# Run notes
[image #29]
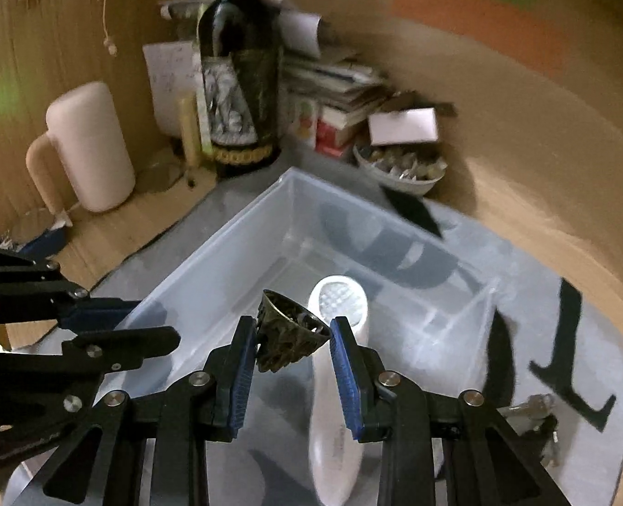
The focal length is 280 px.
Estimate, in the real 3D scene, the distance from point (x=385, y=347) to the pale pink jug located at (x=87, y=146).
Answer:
about 344 mm
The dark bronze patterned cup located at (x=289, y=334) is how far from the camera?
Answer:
about 108 mm
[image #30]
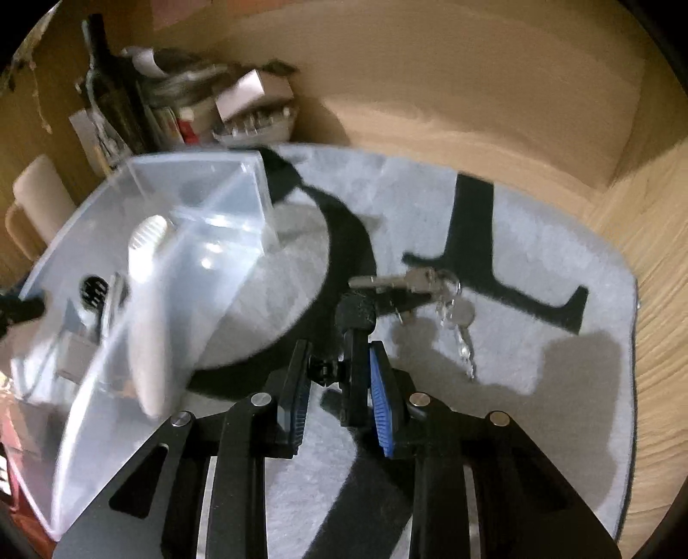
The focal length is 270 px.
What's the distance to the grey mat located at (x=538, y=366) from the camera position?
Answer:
about 136 mm
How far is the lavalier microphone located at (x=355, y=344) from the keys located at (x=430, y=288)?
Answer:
about 78 mm
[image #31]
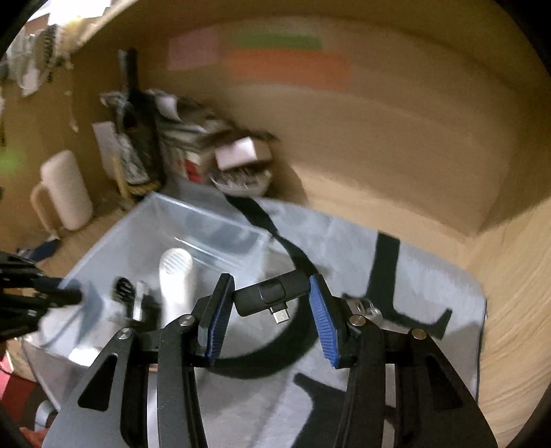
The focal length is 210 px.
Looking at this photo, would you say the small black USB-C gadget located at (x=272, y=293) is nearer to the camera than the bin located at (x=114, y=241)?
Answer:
yes
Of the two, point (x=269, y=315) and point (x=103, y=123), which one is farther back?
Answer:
point (x=103, y=123)
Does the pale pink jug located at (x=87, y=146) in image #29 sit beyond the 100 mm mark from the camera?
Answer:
yes
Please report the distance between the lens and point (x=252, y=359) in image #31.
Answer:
about 182 mm
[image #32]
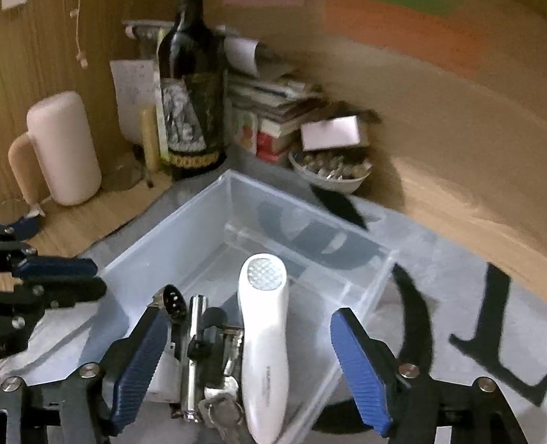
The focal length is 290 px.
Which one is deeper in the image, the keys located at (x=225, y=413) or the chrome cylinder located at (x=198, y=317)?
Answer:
the chrome cylinder
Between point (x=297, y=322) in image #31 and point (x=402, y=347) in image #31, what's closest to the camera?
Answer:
point (x=402, y=347) in image #31
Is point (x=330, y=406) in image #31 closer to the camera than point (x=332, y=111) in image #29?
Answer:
yes
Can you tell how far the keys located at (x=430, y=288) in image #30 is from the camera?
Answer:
about 174 mm
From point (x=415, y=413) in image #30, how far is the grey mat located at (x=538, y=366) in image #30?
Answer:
about 130 mm
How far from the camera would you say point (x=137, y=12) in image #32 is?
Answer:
about 331 mm
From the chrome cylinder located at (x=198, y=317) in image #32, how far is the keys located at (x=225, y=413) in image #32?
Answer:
about 80 mm
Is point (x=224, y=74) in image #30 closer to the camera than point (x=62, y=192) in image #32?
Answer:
yes
